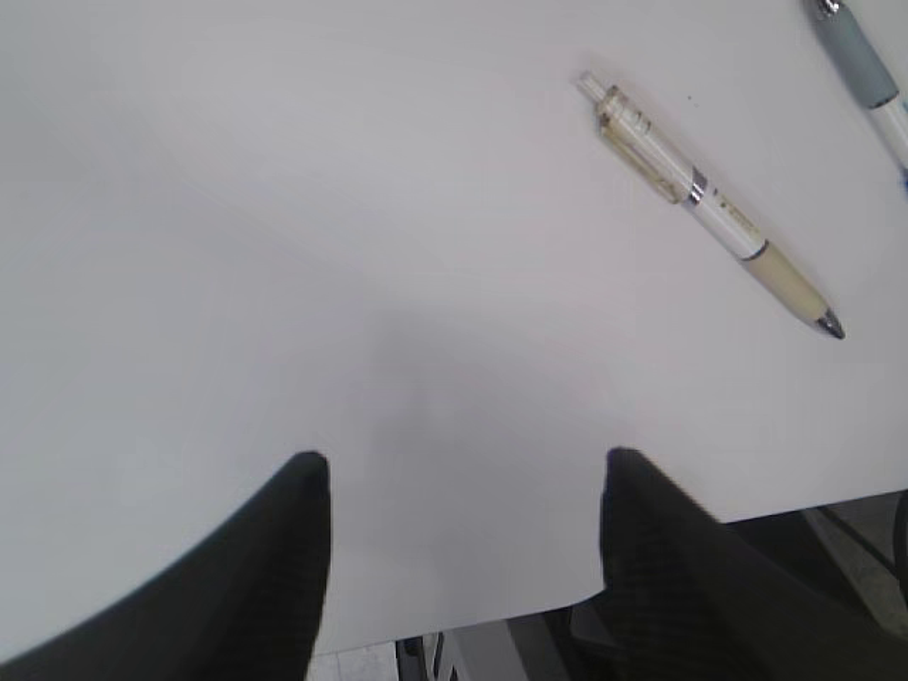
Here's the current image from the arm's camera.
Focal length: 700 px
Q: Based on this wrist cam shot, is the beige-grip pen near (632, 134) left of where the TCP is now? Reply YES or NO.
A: NO
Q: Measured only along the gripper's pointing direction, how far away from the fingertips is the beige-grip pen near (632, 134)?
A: about 6.4in
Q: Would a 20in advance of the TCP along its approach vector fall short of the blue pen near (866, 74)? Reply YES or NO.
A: NO
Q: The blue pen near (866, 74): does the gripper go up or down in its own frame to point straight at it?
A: up
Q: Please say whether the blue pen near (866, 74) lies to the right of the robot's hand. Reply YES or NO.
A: YES
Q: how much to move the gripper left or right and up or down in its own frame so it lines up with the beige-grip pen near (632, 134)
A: right 2.4in, up 1.7in
